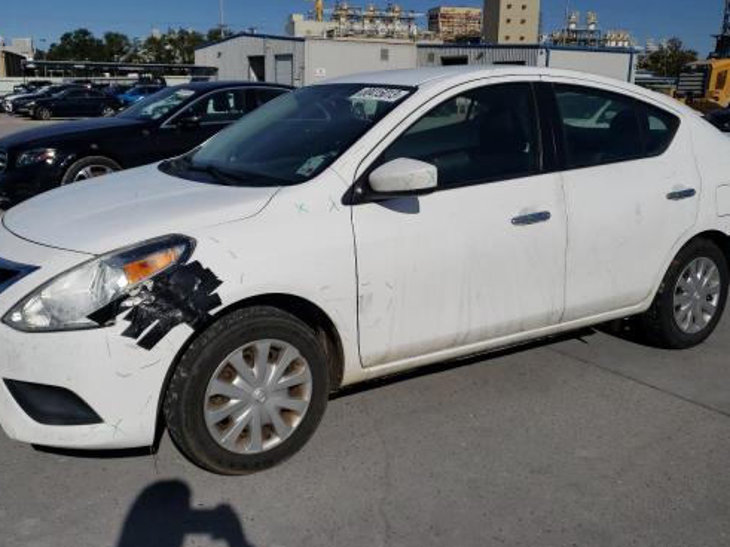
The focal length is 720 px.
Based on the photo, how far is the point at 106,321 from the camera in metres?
2.77

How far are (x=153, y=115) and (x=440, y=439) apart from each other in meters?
6.87

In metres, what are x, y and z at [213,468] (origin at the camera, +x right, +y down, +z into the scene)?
(-0.65, 0.83, 3.09)

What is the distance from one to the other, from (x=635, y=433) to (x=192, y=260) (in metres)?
2.33

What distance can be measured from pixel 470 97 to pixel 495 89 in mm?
175

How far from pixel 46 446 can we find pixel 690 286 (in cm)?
376

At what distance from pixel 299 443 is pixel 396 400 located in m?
0.84

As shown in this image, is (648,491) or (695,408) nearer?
(648,491)

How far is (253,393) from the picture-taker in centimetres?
308

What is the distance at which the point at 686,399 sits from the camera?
4015 millimetres

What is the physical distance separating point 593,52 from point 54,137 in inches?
1431

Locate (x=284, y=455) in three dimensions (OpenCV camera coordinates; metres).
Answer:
(-0.36, 0.81, 3.23)

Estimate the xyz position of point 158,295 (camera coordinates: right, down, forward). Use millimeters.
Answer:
(-810, 84, 2826)

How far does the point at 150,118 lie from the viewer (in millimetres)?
8959

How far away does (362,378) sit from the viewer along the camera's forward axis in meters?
3.43

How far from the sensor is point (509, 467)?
3.29 metres

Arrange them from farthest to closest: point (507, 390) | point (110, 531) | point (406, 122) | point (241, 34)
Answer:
point (241, 34) > point (507, 390) > point (406, 122) > point (110, 531)

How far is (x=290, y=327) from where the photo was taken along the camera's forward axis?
308 cm

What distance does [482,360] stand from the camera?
14.7ft

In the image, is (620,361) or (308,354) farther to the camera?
(620,361)

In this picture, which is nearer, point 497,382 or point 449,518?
point 449,518

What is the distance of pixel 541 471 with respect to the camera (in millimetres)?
3256

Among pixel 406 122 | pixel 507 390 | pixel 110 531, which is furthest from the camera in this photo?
pixel 507 390
